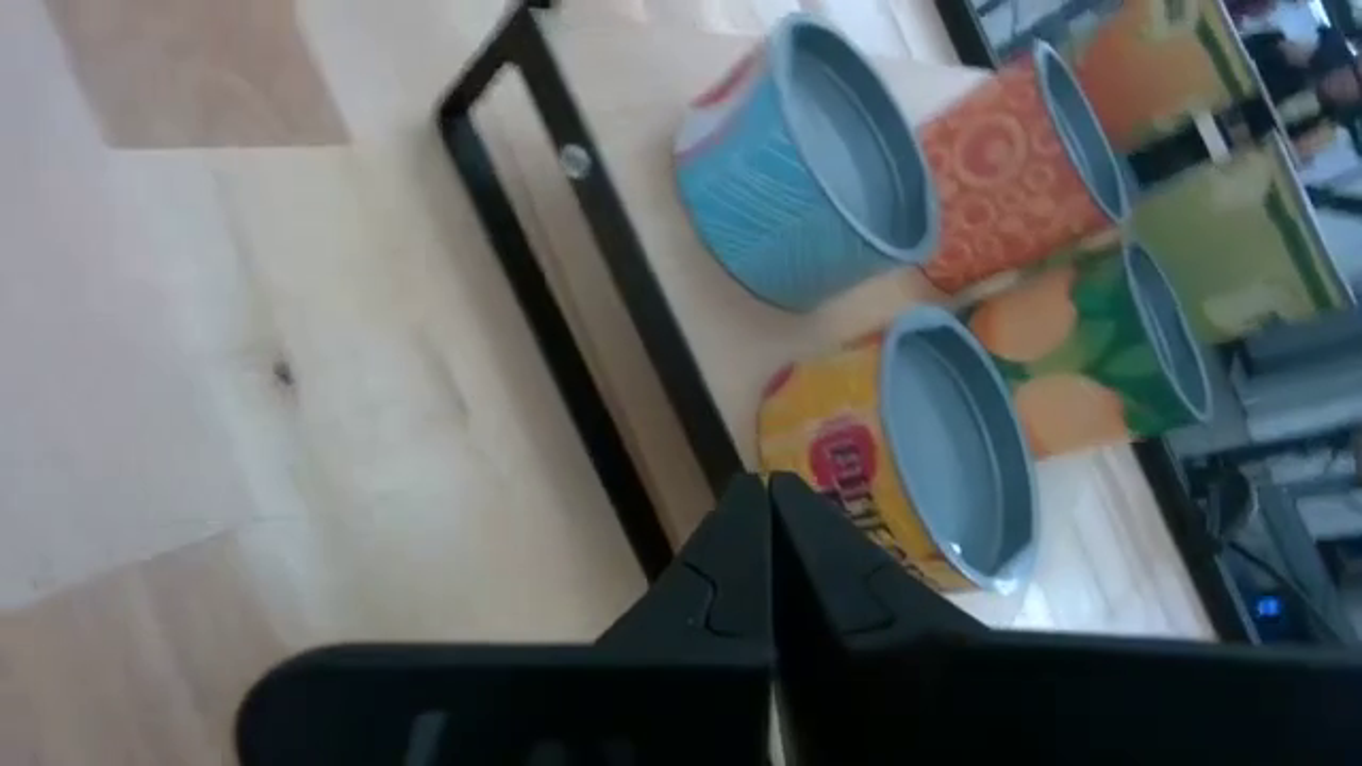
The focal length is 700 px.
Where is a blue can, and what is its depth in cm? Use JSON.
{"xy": [801, 167], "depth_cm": 14.3}
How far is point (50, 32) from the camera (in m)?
0.123
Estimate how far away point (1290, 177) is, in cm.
24.0
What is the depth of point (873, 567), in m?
0.074
